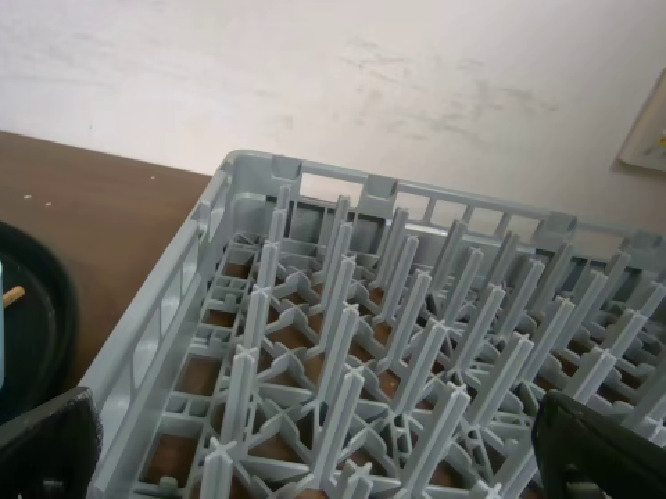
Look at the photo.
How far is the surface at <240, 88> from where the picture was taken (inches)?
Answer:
22.4in.
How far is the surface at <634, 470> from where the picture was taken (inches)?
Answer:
2.7in.
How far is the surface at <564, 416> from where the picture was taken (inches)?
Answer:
3.4in.
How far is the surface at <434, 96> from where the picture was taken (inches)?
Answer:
22.3in.
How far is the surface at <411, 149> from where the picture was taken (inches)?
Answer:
23.6in.
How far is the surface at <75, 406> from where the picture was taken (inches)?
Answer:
3.3in.
